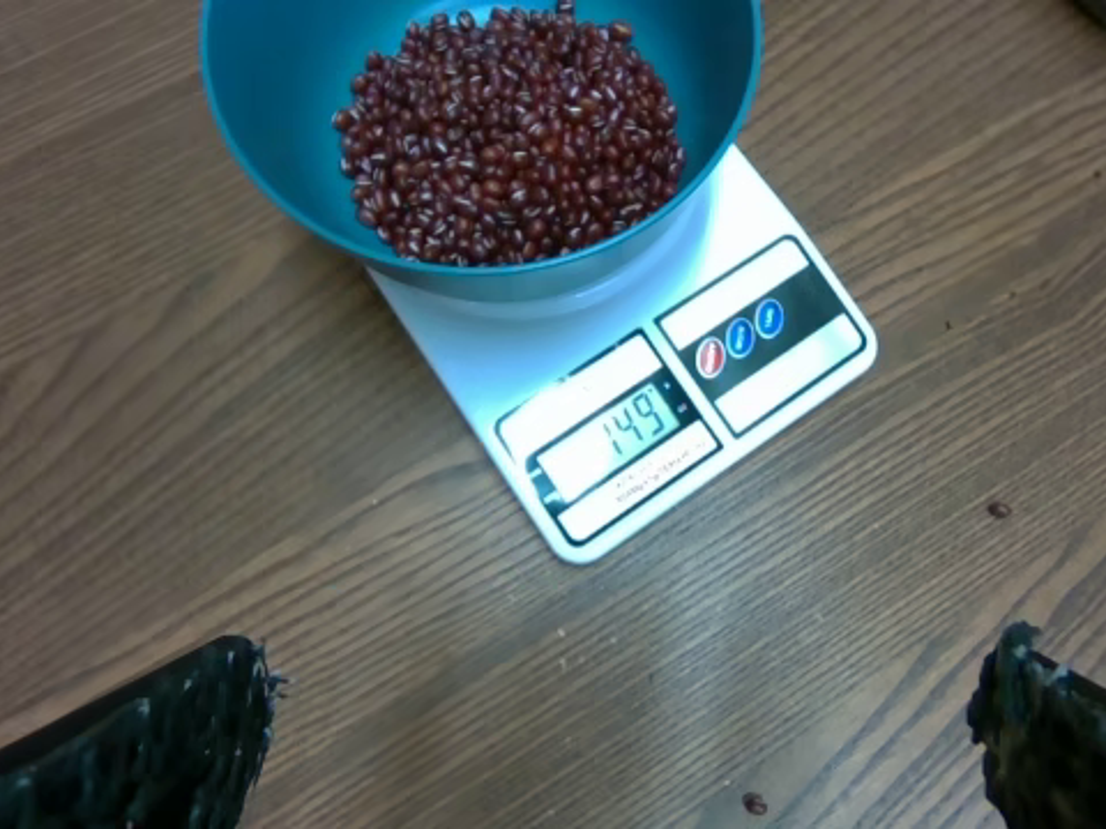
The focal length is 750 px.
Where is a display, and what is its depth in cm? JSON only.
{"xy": [634, 424], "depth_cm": 28.3}
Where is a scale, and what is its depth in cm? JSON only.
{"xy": [627, 381], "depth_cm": 28.4}
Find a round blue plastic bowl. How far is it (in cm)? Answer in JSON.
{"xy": [286, 47], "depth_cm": 24.8}
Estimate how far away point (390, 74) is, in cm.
28.0
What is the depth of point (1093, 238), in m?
0.33
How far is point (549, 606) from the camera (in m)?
0.28
